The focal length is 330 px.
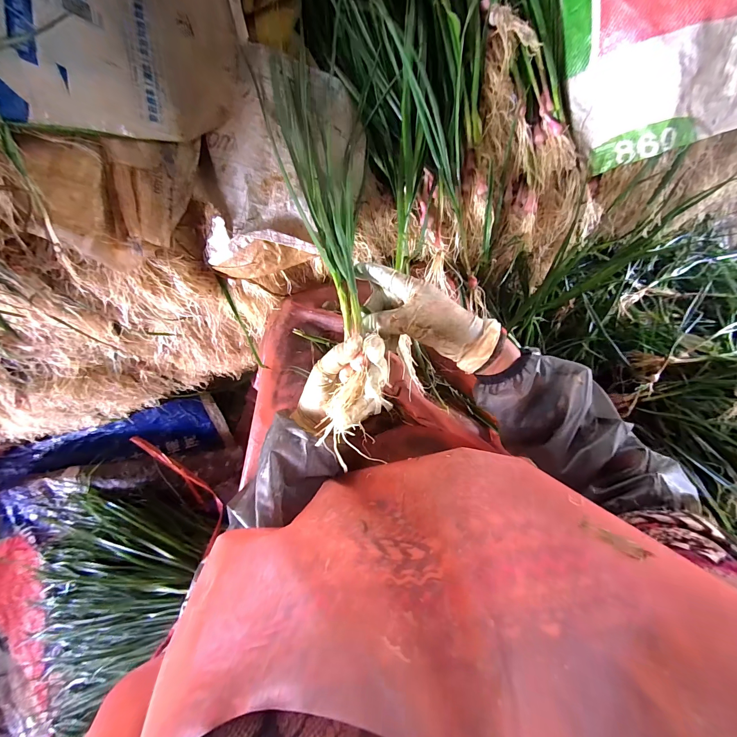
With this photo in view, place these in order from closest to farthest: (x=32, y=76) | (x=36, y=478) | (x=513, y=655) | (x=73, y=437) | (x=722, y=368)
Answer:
1. (x=513, y=655)
2. (x=32, y=76)
3. (x=722, y=368)
4. (x=36, y=478)
5. (x=73, y=437)

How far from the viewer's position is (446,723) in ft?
0.425

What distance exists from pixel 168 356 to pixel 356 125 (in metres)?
0.472

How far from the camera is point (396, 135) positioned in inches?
16.60

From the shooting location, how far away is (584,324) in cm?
63.4

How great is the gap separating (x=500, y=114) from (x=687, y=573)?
494mm

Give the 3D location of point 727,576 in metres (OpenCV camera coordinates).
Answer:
(0.213, 0.124, 0.194)

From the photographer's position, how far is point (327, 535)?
0.699 ft

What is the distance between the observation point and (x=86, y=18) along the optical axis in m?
0.378

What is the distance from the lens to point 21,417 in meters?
0.541

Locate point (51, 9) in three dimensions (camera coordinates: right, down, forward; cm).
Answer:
(-34.6, -39.3, 35.7)

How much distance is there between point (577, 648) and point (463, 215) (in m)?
0.452

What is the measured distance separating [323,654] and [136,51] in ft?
2.111

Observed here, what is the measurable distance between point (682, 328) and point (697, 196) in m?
0.216

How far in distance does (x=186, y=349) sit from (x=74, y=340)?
14.6cm

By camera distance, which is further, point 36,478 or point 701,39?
point 36,478

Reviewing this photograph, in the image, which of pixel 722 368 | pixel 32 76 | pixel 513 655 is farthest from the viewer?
pixel 722 368

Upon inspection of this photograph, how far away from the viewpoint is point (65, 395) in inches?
20.90

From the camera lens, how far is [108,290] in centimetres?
43.3

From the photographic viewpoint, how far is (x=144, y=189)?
1.323 ft

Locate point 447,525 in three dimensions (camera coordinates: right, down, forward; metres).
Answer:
(0.051, 0.102, 0.212)

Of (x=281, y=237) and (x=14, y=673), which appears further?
(x=14, y=673)
